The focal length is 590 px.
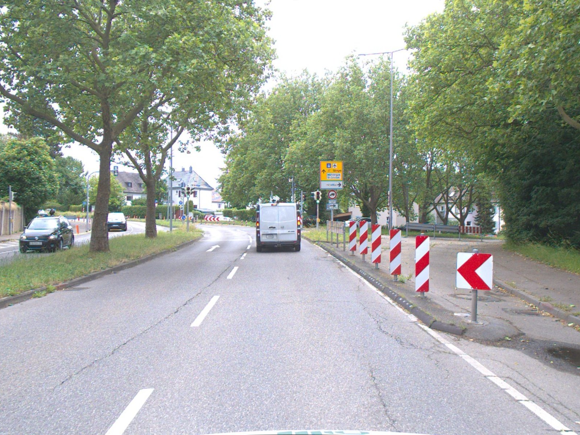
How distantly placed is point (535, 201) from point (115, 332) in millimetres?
19053

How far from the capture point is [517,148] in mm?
22643

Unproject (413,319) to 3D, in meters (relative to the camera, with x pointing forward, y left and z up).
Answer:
(8.90, -1.88, -1.48)

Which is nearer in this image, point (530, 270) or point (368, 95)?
point (530, 270)

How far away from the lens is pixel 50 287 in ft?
39.6

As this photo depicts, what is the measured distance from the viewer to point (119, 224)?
5298 centimetres

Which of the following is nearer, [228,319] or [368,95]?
[228,319]

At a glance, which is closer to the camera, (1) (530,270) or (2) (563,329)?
(2) (563,329)

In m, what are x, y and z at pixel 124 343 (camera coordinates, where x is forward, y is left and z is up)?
(7.16, 2.01, -1.46)

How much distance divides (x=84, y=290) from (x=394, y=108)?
157 ft

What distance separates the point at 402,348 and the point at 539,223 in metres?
18.0

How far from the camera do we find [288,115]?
73586 mm

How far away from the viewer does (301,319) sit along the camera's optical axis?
28.6ft

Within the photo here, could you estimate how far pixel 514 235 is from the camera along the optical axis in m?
25.1

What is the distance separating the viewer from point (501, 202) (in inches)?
1043

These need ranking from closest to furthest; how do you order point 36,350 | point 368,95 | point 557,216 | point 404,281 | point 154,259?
1. point 36,350
2. point 404,281
3. point 154,259
4. point 557,216
5. point 368,95

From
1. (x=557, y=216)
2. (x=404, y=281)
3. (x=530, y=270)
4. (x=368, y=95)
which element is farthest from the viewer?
(x=368, y=95)

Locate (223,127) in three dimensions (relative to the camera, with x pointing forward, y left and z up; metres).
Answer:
(36.48, 4.18, 5.35)

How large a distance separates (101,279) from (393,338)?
9471 mm

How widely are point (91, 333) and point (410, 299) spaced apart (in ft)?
17.7

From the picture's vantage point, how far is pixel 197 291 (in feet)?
39.9

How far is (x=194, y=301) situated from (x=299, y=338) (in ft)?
12.1

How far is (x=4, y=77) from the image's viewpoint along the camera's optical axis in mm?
21116
